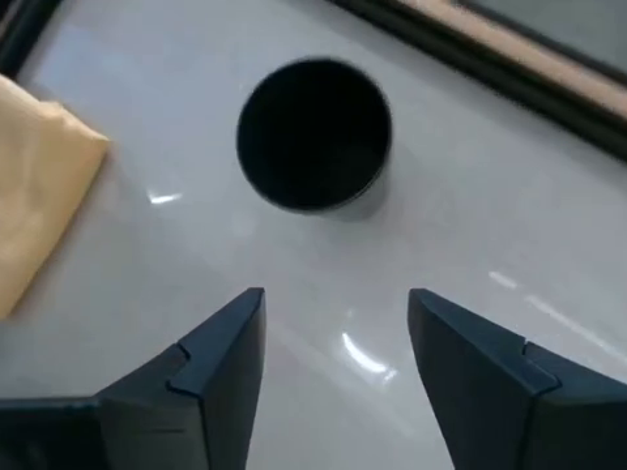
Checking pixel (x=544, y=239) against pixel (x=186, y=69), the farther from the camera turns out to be pixel (x=186, y=69).
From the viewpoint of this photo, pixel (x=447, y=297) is 31.2 cm away.
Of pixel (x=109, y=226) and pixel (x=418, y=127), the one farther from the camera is pixel (x=109, y=226).
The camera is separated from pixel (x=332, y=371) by 32.6 cm.
